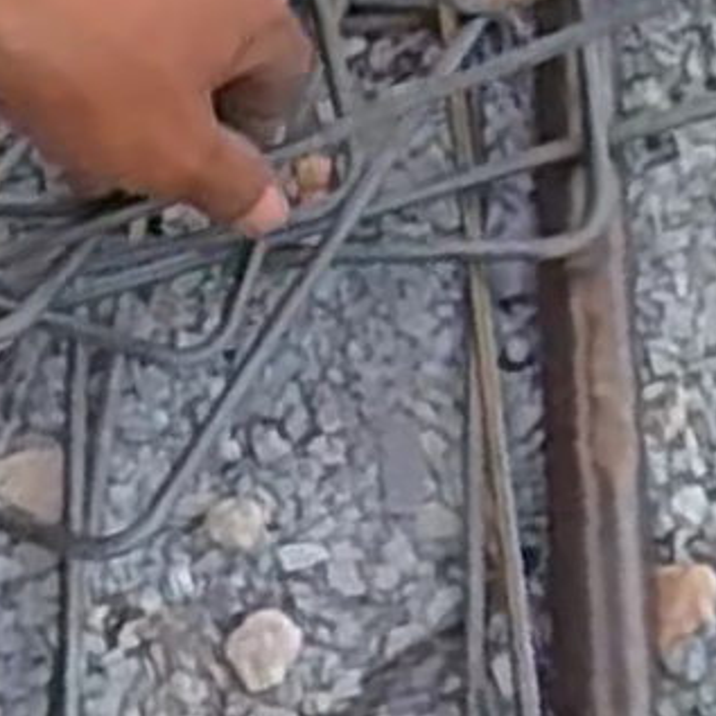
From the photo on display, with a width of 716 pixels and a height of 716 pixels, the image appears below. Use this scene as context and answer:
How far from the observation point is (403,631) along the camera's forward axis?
0.520 metres

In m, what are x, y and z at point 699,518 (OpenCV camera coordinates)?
(0.105, 0.049, 0.535)

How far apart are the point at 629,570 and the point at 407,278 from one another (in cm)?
12.5

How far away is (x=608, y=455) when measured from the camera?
0.523m

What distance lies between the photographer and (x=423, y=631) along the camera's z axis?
52.1 cm

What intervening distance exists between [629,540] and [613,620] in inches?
0.99

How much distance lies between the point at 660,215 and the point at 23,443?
227mm

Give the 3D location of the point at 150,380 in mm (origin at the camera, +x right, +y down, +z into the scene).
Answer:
(-66, 7, 549)

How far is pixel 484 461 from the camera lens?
541 millimetres

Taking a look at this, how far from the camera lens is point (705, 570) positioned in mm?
518

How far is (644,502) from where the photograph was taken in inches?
21.29

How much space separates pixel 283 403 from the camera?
0.555 m

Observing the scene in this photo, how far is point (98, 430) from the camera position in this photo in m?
0.541

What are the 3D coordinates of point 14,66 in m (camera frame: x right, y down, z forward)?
(-0.080, -0.068, 0.400)

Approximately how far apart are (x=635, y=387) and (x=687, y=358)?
27 millimetres

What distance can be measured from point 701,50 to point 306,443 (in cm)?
20.8

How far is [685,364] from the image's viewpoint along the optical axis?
56.4 cm
